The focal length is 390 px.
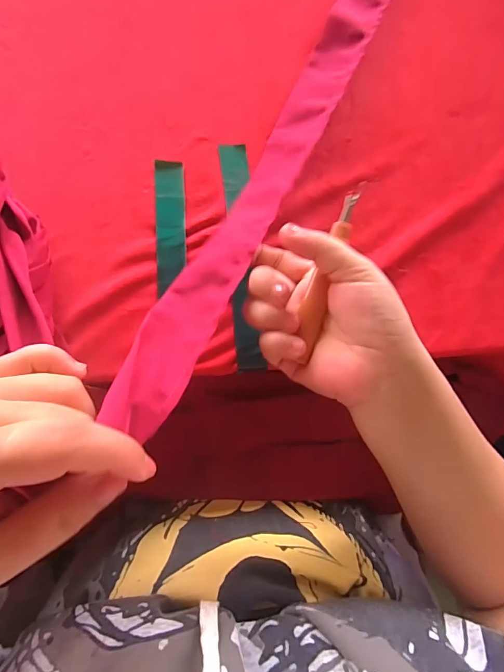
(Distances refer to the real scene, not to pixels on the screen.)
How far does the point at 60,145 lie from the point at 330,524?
364mm

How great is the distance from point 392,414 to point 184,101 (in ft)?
0.939

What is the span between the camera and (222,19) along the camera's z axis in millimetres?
331

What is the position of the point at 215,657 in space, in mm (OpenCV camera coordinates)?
(-18, 156, 192)

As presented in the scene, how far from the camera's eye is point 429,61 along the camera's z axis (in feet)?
1.168

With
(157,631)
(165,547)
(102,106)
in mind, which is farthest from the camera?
(102,106)

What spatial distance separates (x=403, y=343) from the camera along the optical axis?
0.228 m

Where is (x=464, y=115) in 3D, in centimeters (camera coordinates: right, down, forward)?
(18.4, -19.2, 35.3)

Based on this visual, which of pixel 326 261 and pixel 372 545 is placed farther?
pixel 372 545

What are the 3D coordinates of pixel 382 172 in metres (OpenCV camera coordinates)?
(0.106, -0.135, 0.332)

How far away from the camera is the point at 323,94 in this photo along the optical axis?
1.070 ft

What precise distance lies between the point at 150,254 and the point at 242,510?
21.3 cm

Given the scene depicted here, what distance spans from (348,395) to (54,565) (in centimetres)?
30.6

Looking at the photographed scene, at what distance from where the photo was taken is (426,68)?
354 millimetres

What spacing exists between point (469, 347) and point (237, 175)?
8.91 inches

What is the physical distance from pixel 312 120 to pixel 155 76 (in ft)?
0.436

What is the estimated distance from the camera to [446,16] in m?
0.360

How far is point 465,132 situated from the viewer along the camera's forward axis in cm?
34.9

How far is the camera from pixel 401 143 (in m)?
0.337

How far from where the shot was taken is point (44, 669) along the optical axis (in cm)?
19.0

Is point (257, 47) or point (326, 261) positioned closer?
point (326, 261)

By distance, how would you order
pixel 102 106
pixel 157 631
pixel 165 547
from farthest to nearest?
pixel 102 106 > pixel 165 547 > pixel 157 631

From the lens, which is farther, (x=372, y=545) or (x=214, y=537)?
(x=372, y=545)
